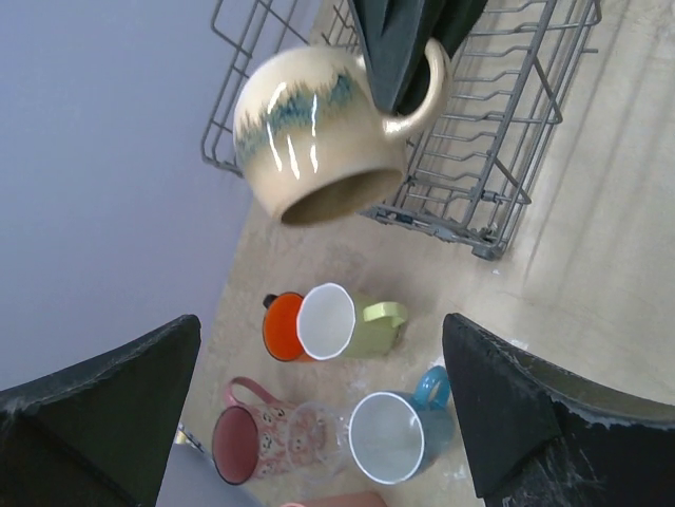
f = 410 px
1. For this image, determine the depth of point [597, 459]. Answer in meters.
0.061 m
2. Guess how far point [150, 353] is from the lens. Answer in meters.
0.110 m
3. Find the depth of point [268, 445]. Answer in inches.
18.4 in
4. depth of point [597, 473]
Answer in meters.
0.061 m
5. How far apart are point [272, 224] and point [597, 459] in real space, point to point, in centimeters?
67.8 cm
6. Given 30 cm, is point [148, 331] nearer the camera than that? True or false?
false
